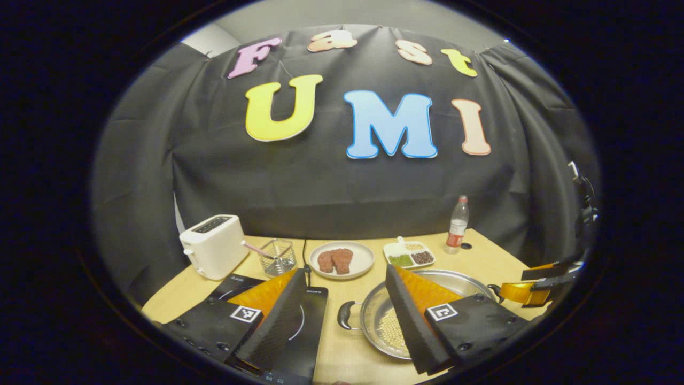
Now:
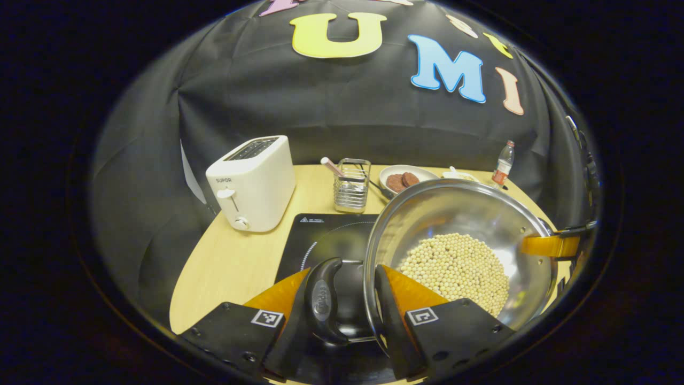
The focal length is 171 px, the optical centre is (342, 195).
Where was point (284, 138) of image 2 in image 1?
[235, 218]
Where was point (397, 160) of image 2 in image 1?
[340, 233]
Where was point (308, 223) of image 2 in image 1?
[234, 280]
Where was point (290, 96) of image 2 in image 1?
[249, 178]
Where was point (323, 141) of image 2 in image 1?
[274, 219]
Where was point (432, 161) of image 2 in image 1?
[377, 232]
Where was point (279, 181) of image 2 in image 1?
[227, 250]
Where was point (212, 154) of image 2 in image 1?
[196, 215]
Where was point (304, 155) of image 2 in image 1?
[260, 229]
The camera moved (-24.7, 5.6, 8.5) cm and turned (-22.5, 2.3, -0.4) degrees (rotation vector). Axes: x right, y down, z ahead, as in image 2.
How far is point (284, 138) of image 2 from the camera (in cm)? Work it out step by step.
In image 1: (235, 218)
Lens distortion: too large to triangulate
Depth ≈ 41.0 cm
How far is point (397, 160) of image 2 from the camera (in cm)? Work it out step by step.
In image 1: (340, 233)
Lens distortion: too large to triangulate
Depth ≈ 62.2 cm
